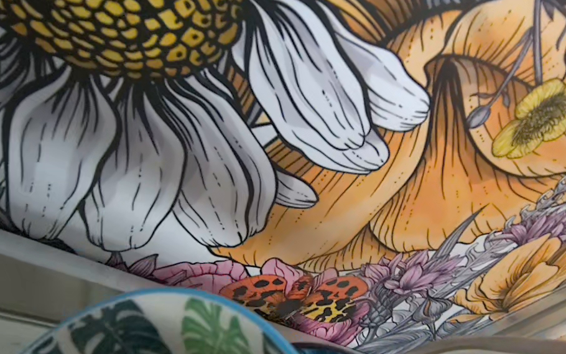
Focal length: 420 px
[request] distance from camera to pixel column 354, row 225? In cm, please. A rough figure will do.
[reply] 30cm
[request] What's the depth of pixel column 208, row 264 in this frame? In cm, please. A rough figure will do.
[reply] 30cm
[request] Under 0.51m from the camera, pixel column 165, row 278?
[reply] yes
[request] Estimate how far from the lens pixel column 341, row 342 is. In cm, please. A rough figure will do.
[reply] 46cm
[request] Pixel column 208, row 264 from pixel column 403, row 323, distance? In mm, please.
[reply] 276mm
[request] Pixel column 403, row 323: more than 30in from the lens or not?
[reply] no
